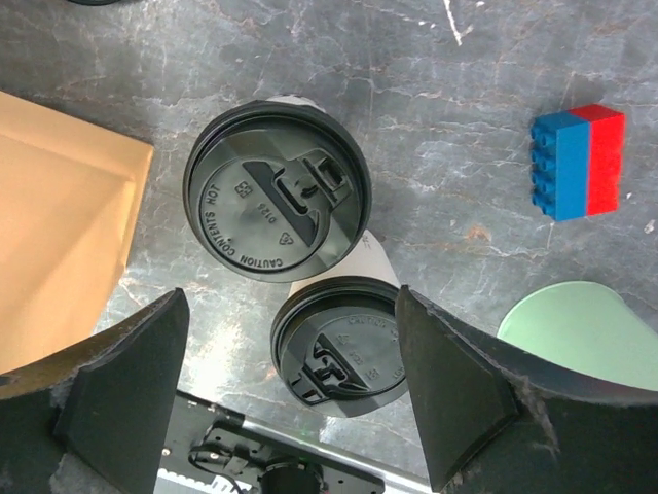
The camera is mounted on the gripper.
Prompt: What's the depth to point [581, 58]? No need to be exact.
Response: 0.29 metres.

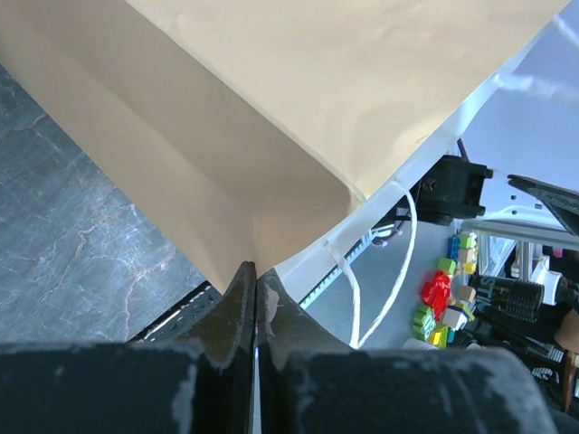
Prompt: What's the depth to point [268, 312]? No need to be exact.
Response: 0.09 metres.

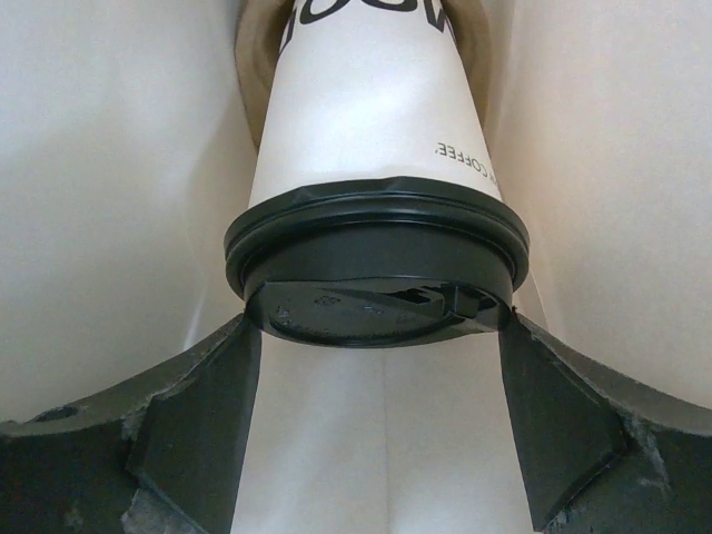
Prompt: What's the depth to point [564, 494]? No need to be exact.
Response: 0.09 metres.

